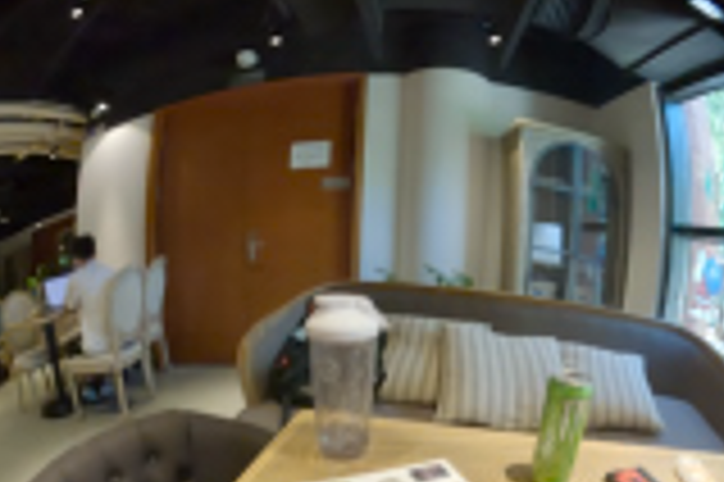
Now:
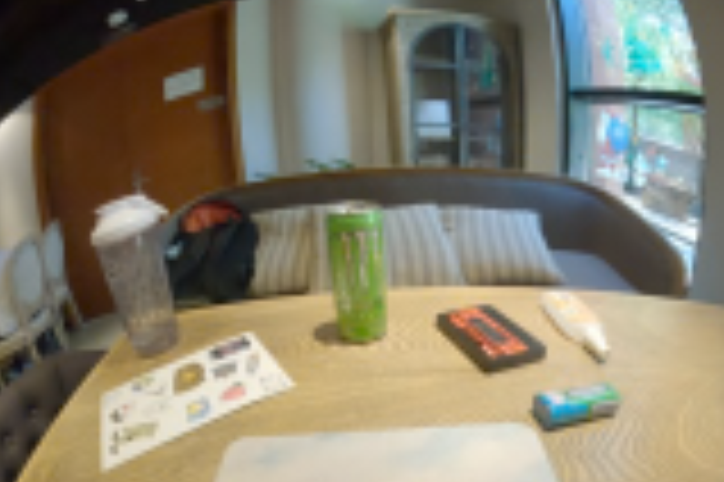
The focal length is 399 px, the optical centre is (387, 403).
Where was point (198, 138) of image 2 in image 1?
[318, 217]
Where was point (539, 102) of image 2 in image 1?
[644, 235]
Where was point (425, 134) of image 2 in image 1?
[538, 258]
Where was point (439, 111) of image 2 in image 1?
[553, 235]
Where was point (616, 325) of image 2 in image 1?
out of view
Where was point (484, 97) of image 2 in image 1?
[591, 221]
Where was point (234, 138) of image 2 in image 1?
[355, 226]
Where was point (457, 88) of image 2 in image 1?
[571, 213]
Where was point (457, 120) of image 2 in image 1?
[568, 247]
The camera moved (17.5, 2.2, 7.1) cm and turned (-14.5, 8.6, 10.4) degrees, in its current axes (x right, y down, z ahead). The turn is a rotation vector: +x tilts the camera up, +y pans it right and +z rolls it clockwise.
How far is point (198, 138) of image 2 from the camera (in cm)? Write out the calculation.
Match in image 1: (318, 217)
Lens distortion: too large to triangulate
Depth by eye: about 224.5 cm
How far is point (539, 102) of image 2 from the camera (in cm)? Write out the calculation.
Match in image 1: (644, 235)
Lens distortion: too large to triangulate
Depth by eye: about 185.5 cm
